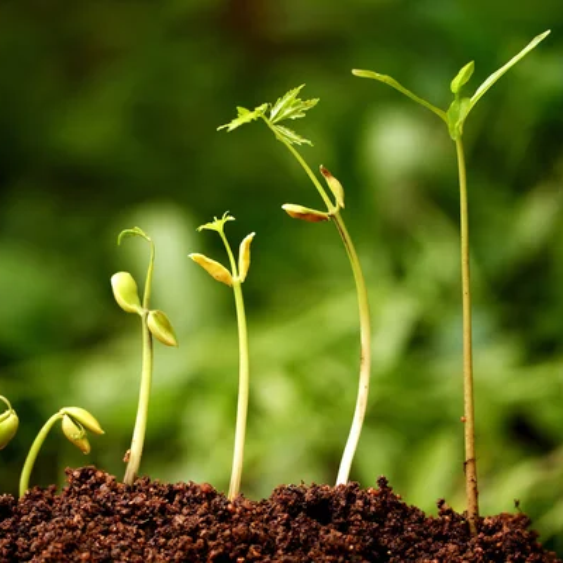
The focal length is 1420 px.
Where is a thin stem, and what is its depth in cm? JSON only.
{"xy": [466, 358], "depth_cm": 44.2}
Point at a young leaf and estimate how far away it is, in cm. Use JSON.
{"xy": [400, 89], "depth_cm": 42.3}
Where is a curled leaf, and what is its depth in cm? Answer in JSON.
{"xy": [244, 256], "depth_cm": 43.4}
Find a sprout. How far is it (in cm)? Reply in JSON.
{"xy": [466, 301], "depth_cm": 44.0}
